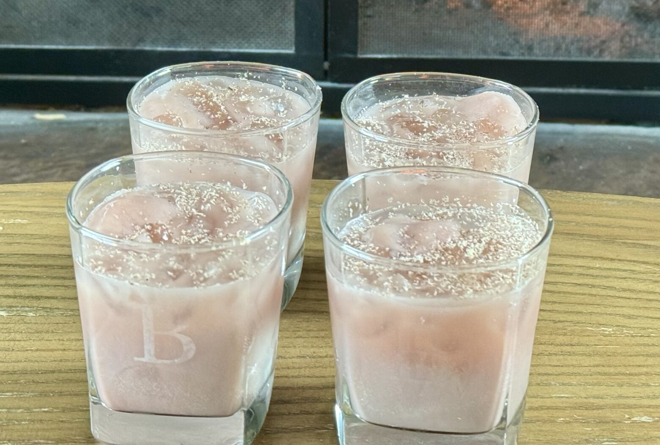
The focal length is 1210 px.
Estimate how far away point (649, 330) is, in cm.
53.4
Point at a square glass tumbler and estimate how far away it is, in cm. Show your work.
Position in the image: (180, 294)
Opposite edges: (175, 442), (183, 151)
Apparent span = √((183 - 175)² + (442 - 151)²) = 291 px
Physical span ≈ 10.7 cm
Distance = focal length × physical span / apparent span = 1210 × 10.7 / 291 = 44.5 cm
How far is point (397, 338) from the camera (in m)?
0.426
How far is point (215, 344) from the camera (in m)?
0.440
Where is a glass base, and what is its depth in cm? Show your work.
Position in the image: (180, 425)
Opposite edges: (92, 429), (262, 421)
Apparent span = √((262 - 92)² + (429 - 421)²) = 170 px
Physical span ≈ 6.5 cm
Distance = focal length × physical span / apparent span = 1210 × 6.5 / 170 = 46.3 cm
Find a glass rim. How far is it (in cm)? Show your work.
Position in the image: (433, 266)
Opposite edges: (320, 217), (552, 223)
Apparent span = √((552 - 320)² + (223 - 217)²) = 232 px
Physical span ≈ 8.3 cm
Distance = focal length × physical span / apparent span = 1210 × 8.3 / 232 = 43.3 cm
